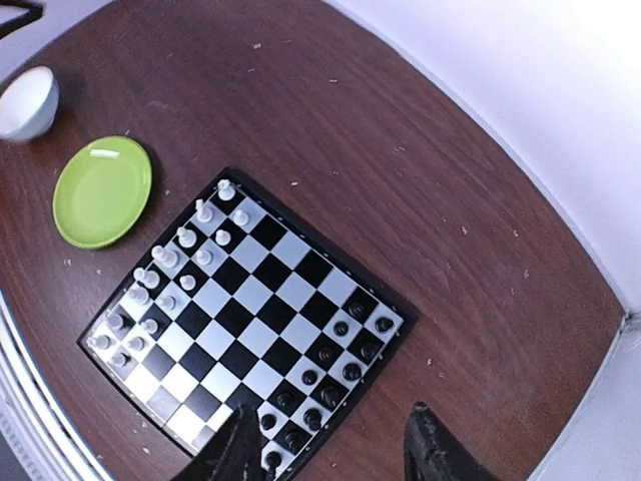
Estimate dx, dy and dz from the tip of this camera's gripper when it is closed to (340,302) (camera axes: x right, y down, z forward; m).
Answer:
(0.013, 0.014, 0.267)

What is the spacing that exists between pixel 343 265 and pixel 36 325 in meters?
0.40

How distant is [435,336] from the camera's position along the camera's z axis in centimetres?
37.7

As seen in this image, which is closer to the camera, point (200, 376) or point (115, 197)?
point (200, 376)

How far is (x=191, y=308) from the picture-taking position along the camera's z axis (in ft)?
1.11

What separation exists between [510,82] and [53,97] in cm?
66.9

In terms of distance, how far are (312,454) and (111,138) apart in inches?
17.95

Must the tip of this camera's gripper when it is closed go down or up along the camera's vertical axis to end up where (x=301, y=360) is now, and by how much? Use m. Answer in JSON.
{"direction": "down", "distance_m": 0.072}

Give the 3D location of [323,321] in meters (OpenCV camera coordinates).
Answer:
(-0.003, 0.088, 0.351)

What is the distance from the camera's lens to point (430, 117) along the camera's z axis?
1.527ft

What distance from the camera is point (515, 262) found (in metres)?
0.42

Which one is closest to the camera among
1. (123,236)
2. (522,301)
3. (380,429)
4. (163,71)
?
(380,429)

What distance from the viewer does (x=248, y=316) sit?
34.4 centimetres

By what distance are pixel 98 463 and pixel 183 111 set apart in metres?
0.47

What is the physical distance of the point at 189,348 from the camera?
32.6 centimetres

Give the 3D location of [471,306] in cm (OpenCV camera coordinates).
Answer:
(18.1, 8.5, 39.3)

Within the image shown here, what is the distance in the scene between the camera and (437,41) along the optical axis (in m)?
0.46

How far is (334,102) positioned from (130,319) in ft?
1.25

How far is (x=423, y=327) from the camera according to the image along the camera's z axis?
0.38 m

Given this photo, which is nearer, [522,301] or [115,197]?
[115,197]

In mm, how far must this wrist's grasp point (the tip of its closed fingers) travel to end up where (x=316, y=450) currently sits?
278

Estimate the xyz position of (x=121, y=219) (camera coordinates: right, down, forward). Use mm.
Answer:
(-249, -22, 364)

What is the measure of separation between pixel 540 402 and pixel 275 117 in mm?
533

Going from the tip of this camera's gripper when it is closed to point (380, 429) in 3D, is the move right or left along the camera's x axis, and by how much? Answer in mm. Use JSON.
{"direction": "right", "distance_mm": 60}

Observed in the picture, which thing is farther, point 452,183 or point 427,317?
point 452,183

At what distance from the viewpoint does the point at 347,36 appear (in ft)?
1.63

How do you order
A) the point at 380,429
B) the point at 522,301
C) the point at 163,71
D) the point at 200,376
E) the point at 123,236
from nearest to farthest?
the point at 200,376 → the point at 380,429 → the point at 123,236 → the point at 522,301 → the point at 163,71
